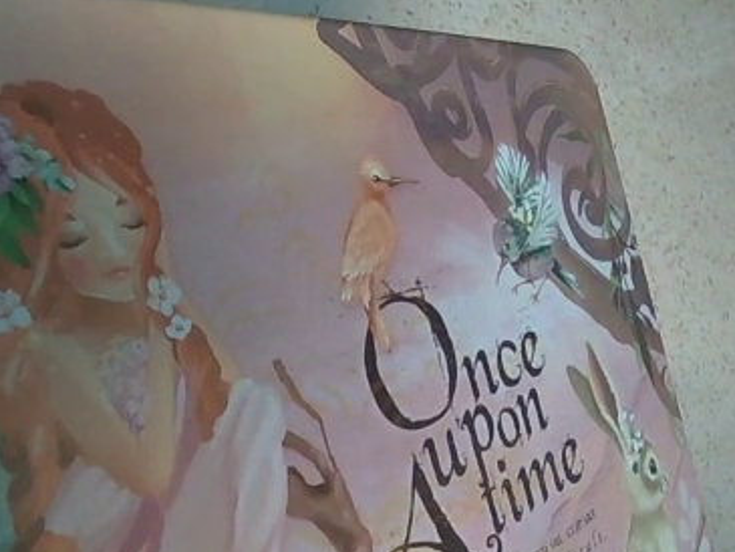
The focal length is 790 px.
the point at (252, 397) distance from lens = 13 centimeters
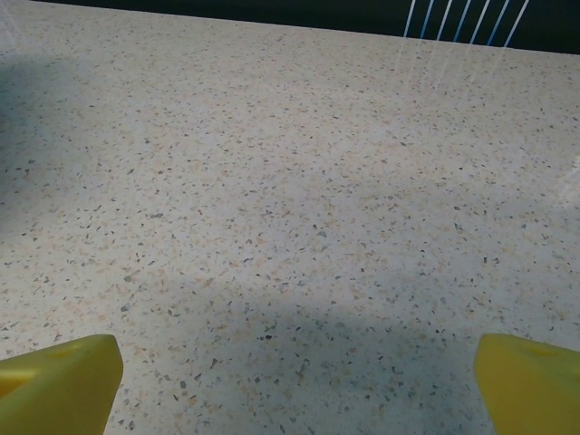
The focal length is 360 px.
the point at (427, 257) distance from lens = 20 centimeters
